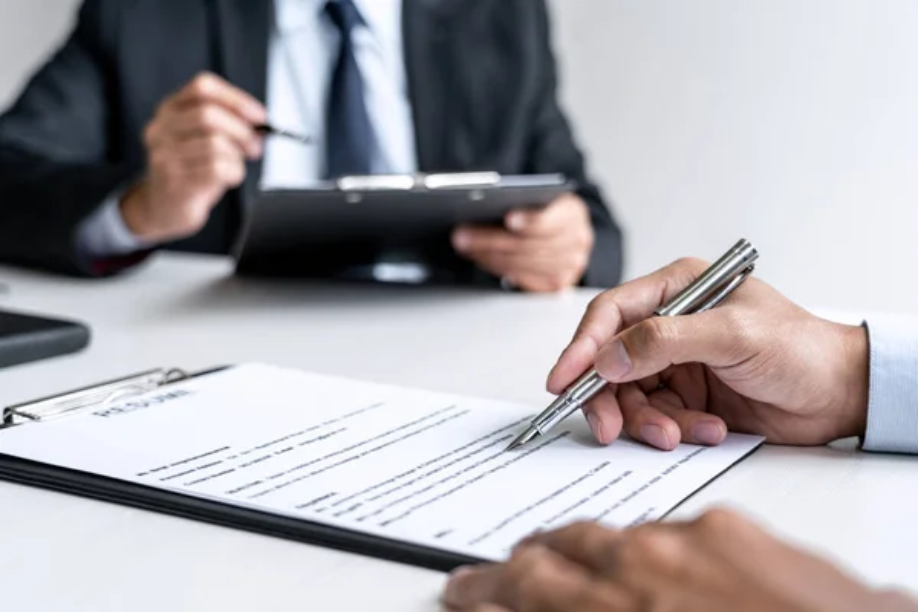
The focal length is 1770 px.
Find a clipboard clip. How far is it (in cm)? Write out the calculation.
Location: (418, 181)
Endpoints: (335, 184), (499, 179)
Size in the image = √((499 − 335)² + (184 − 179)²) = 164 px
Real size ≈ 10.4 cm
Distance = focal length × real size / size in the image = 1770 × 10.4 / 164 = 112.2 cm
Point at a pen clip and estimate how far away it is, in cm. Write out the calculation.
Location: (727, 289)
Endpoints: (695, 312), (755, 266)
Size in the image = √((755 − 695)² + (312 − 266)²) = 76 px
Real size ≈ 3.5 cm
Distance = focal length × real size / size in the image = 1770 × 3.5 / 76 = 81.5 cm
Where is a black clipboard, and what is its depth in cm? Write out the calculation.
Location: (377, 218)
Endpoints: (233, 248), (572, 184)
Size in the image = √((572 − 233)² + (248 − 184)²) = 345 px
Real size ≈ 22.4 cm
Distance = focal length × real size / size in the image = 1770 × 22.4 / 345 = 114.9 cm
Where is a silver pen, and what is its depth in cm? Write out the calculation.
Location: (675, 308)
Endpoints: (507, 449), (755, 250)
Size in the image = √((755 − 507)² + (449 − 250)²) = 318 px
Real size ≈ 14.6 cm
Distance = focal length × real size / size in the image = 1770 × 14.6 / 318 = 81.3 cm
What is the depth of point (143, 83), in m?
1.642
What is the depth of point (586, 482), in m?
0.748
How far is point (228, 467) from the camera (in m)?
0.759
